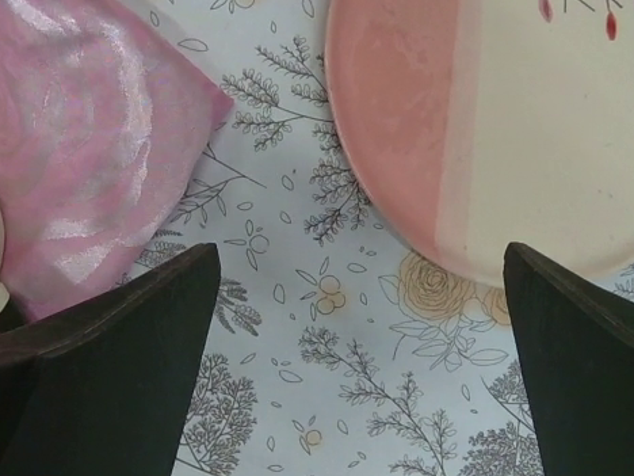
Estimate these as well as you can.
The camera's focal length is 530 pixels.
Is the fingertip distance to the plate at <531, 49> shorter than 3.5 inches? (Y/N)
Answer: N
